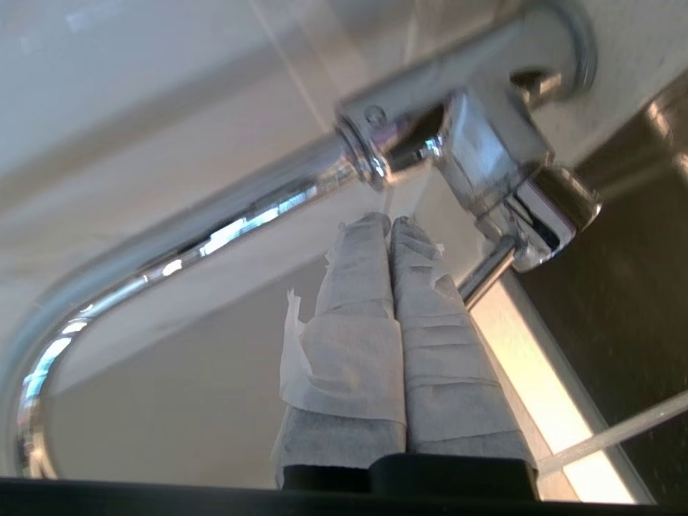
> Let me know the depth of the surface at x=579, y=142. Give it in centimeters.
The estimated depth of the surface at x=579, y=142 from the camera is 23.0 cm.
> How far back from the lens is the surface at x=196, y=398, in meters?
The camera is separated from the surface at x=196, y=398 by 0.582 m.
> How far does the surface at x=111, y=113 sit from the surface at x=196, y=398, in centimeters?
The real-world distance between the surface at x=196, y=398 and the surface at x=111, y=113 is approximately 45.8 cm.
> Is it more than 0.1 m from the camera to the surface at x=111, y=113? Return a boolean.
true
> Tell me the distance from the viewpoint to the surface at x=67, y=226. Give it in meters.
Looking through the camera, the surface at x=67, y=226 is about 0.255 m away.
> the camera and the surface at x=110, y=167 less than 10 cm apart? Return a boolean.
false
